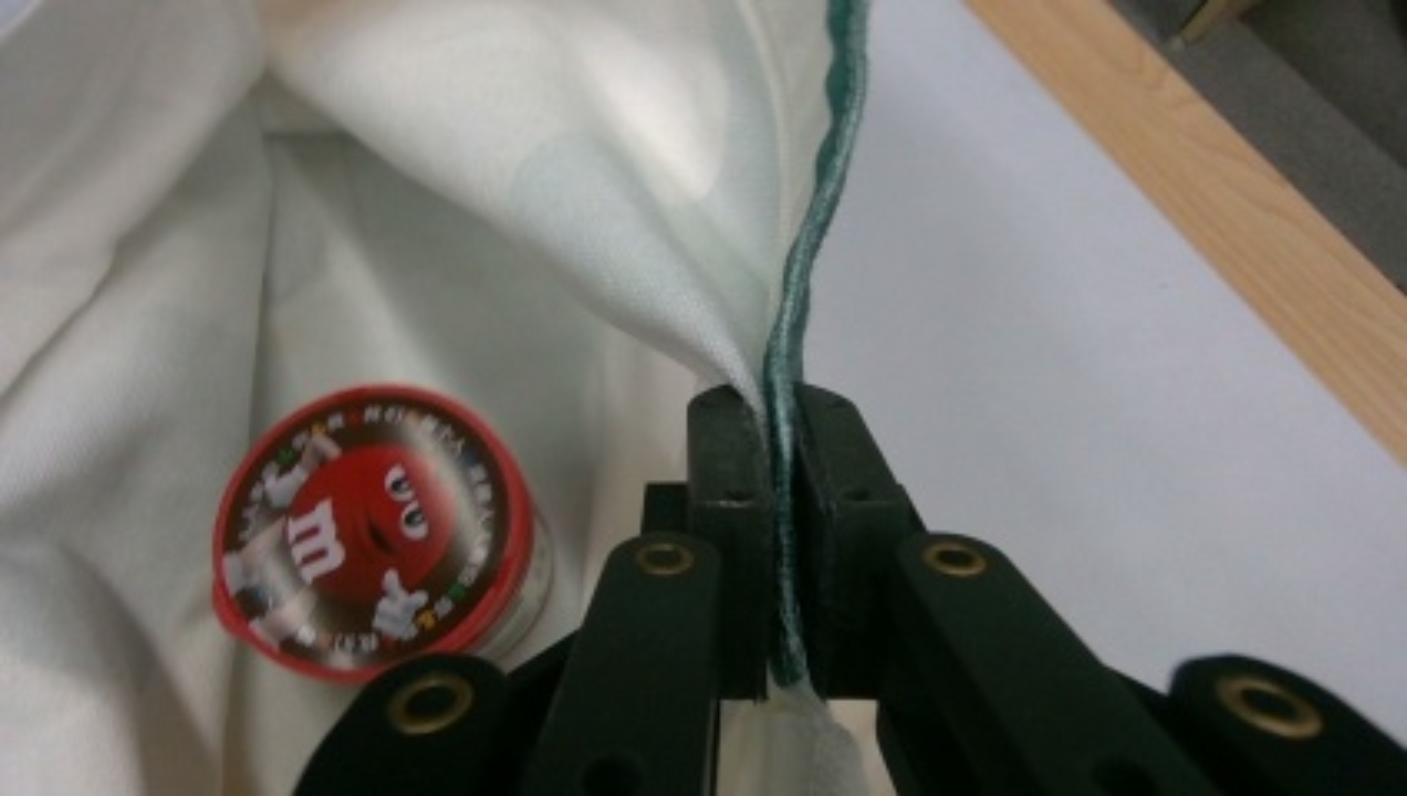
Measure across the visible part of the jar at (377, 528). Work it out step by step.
Actual size: about 6.3 cm
Opposite edges: (218, 576), (523, 485)
Size in pixels = sqrt((523 - 218)^2 + (576 - 485)^2) = 318 px
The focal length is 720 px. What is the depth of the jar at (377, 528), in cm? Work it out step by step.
Distance = focal length * actual size / size in pixels = 720 * 6.3 / 318 = 14.3 cm
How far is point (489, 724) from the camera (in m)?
0.06
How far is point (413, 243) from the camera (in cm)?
25.2
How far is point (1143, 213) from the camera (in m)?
0.29
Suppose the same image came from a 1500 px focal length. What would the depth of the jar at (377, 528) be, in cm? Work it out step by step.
Distance = focal length * actual size / size in pixels = 1500 * 6.3 / 318 = 29.7 cm
